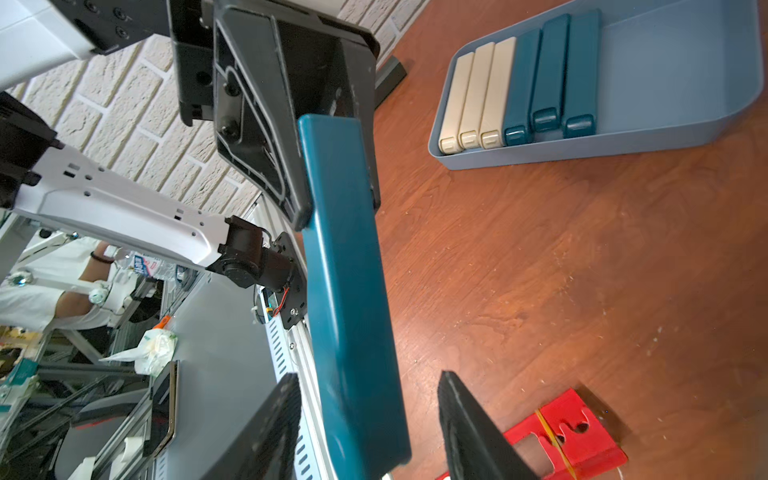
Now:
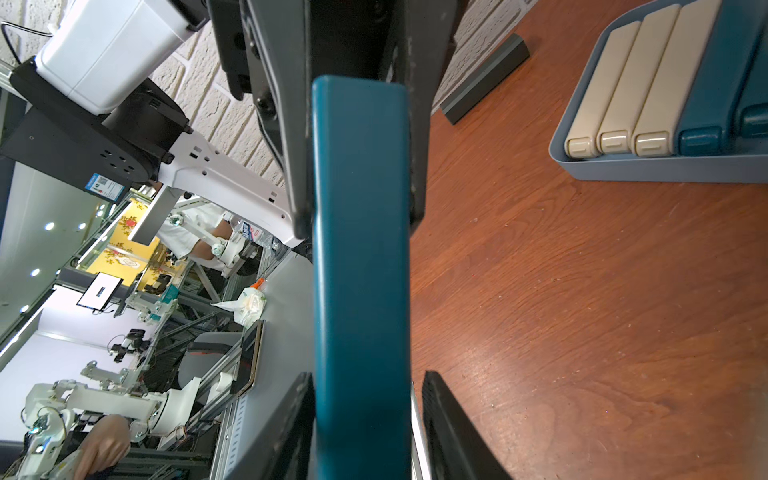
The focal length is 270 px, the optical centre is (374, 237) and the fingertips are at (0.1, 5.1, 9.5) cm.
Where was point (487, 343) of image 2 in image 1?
[404, 312]
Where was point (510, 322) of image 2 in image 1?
[419, 290]
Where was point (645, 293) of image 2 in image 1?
[501, 245]
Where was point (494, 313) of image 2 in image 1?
[406, 286]
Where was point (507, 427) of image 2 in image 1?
[428, 374]
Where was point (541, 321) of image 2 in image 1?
[440, 283]
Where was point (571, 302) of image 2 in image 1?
[458, 263]
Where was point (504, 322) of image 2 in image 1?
[415, 291]
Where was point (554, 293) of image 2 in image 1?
[447, 259]
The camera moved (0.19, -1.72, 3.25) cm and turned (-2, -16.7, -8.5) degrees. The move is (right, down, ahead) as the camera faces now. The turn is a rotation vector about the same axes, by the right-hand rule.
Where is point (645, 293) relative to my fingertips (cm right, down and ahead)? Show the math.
Match in image 1: (501, 245)
Lens distortion: small
Corrected for the turn = (501, 245) rotated by (2, 16.7, 8.5) degrees = (613, 266)
Shift in x = 613 - 645 = -32 px
Pixels from centre = 613 - 374 = 239 px
Depth = (focal length × move right - pixels from centre × move ahead) / shift = (270 × 0.19 - 239 × 3.25) / (-32) = (51.3 - 776.75) / (-32) = -725.45 / (-32) = 22.7 cm
Right of the camera ≈ 22.9 cm
Down from the camera ≈ 4.4 cm
From the fingertips = (right, down, depth) - fingertips = (22.9, 4.4, 22.7) - (0.1, 5.1, 9.5) = (22.8, -0.7, 13.2) cm
Between the fingers? no
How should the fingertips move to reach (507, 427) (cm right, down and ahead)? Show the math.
Match in image 1: (428, 374)
Lens distortion: small
Corrected for the turn = (428, 374) rotated by (2, 16.7, 8.5) degrees = (492, 388)
Shift in y = 388 - 427 = -39 px
Pixels from centre = 388 - 237 = 151 px
Depth = (focal length × move down - pixels from centre × move ahead) / shift = (270 × (-1.72) - 151 × 3.25) / (-39) = (-464.4 - 490.75) / (-39) = -955.15 / (-39) = 24.5 cm
Right of the camera ≈ 12.1 cm
Down from the camera ≈ 16.1 cm
From the fingertips = (right, down, depth) - fingertips = (12.1, 16.1, 24.5) - (0.1, 5.1, 9.5) = (12.0, 11.0, 15.0) cm
Between the fingers? no
